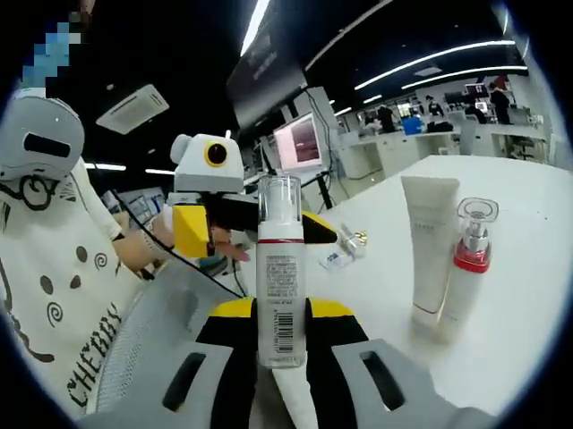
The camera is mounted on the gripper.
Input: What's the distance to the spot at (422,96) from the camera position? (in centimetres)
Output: Roughly 319.5 centimetres from the viewpoint.
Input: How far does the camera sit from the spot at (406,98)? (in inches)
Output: Estimated at 144.9 inches.
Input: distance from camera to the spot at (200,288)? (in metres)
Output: Depth: 0.289 metres.
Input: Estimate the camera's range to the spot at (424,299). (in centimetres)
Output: The spot at (424,299) sits about 15.2 centimetres away.
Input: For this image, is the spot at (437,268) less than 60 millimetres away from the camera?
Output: No.
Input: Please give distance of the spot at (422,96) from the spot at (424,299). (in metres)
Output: ~5.612 metres
